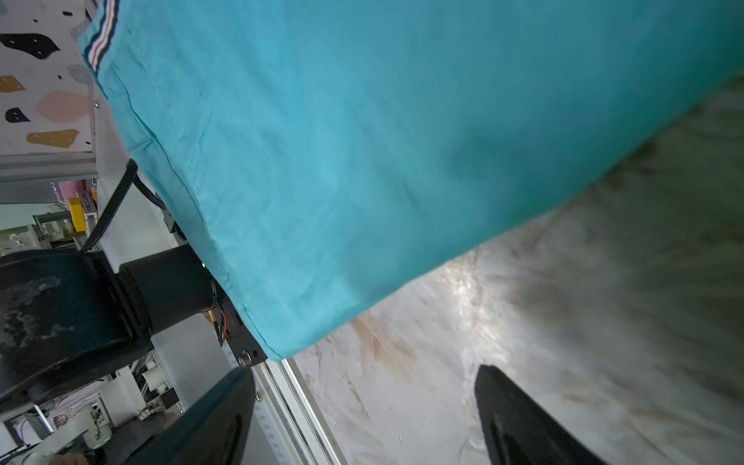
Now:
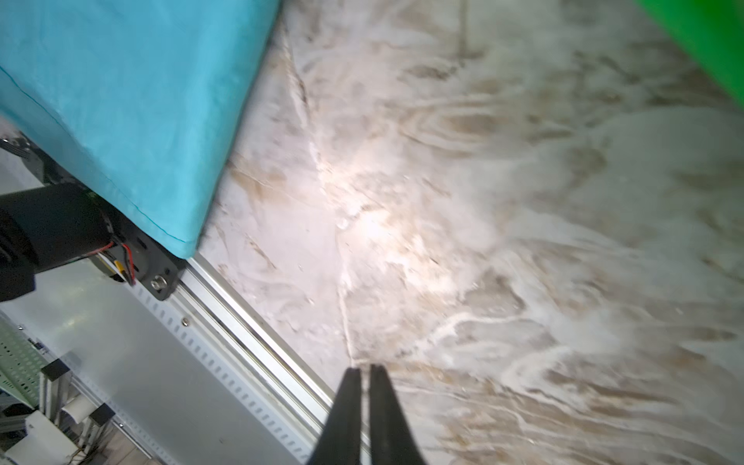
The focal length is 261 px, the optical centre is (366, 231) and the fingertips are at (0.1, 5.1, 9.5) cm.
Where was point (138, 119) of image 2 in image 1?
[272, 251]
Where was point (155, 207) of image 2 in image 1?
[263, 324]
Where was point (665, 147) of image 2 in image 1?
out of view
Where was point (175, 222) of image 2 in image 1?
[279, 344]
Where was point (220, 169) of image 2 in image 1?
[343, 322]
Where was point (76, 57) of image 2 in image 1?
[226, 168]
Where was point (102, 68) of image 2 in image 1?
[248, 189]
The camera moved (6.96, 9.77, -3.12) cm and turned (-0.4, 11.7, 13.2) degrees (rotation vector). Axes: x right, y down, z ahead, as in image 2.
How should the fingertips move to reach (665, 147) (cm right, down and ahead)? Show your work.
Match in image 1: out of view, so can't triangulate
Estimated depth ≈ 11.5 cm
Right of the camera ≈ 13.2 cm
Down from the camera ≈ -3.5 cm
From the fingertips = (right, down, depth) - fingertips = (13.2, -3.5, 11.5) - (0.1, 5.1, 9.5) = (13.1, -8.6, 2.0) cm
Would the fingertips close on that exact spot? no
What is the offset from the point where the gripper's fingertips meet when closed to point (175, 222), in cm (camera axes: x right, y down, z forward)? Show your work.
Match in image 1: (279, 344)
Lens distortion: small
Corrected for the turn = (279, 344) rotated by (0.4, -11.7, -13.2) degrees = (247, 376)
Disparity in y = 376 - 222 = 154 px
Pixels from centre = 376 - 231 = 145 px
Depth = (focal length * move down - pixels from centre * move ahead) / disparity = (261 * 9.77 - 145 * (-3.12)) / 154 = (2549.97 - (-452.4)) / 154 = 3002.37 / 154 = 19.5 cm
Right of the camera = (x - centre x) * depth / focal length = (175 - 366) * 19.5 / 261 = -14.3 cm
Down from the camera = (y - centre y) * depth / focal length = (222 - 231) * 19.5 / 261 = -0.7 cm
From the fingertips = (right, down, depth) - fingertips = (-14.3, -0.7, 19.5) - (0.1, 5.1, 9.5) = (-14.4, -5.8, 10.0) cm
Would the fingertips close on that exact spot? no
